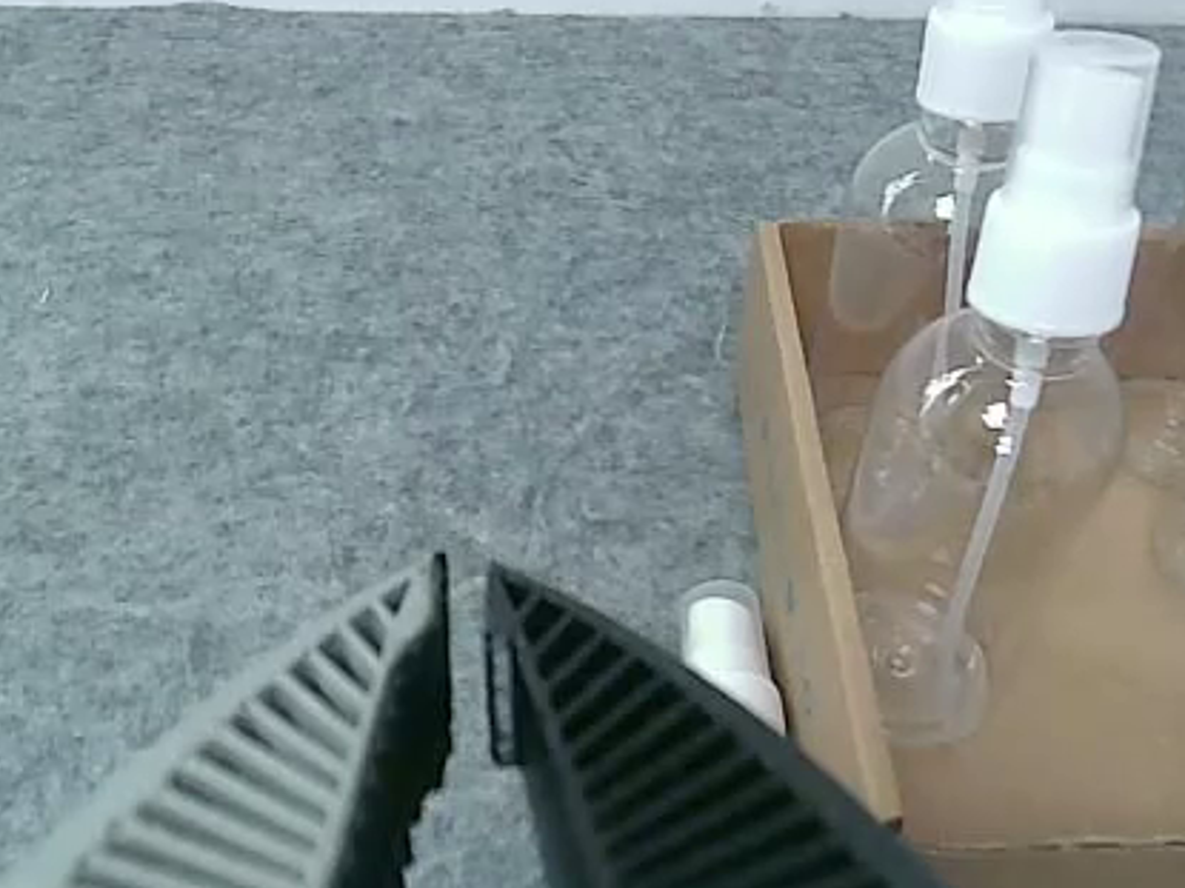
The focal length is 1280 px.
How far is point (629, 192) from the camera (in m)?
0.439
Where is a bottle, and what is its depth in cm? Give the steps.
Location: (989, 449)
Edge pixels: (913, 340), (1121, 440)
Size in pixels = √((1121 - 913)² + (440 - 340)²) = 231 px
Actual size ≈ 4.0 cm
Depth = focal length · actual size / size in pixels = 1280 · 4.0 / 231 = 22.2 cm
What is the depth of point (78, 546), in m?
0.317
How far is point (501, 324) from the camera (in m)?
0.386
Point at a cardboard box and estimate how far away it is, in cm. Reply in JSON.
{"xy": [1175, 783], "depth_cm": 29.3}
